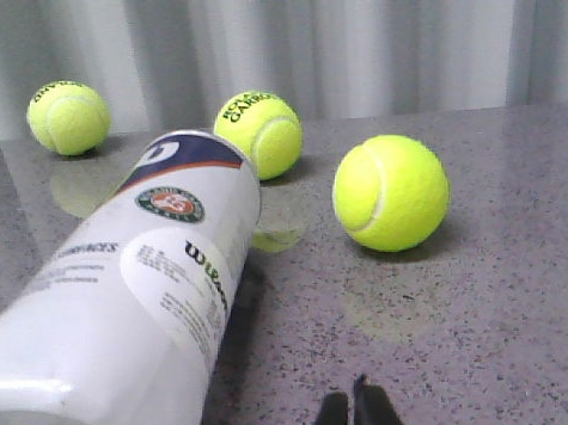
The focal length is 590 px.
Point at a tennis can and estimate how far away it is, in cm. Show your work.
Position in the image: (134, 324)
Endpoints: (15, 301), (216, 359)
Apparent size = sqrt((216 - 15)**2 + (359 - 301)**2) = 209 px
Real size ~ 6.8 cm
Depth = focal length * real size / apparent size = 590 * 6.8 / 209 = 19.2 cm
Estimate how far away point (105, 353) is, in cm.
17.1
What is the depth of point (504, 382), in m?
0.246
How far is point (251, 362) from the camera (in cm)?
26.8
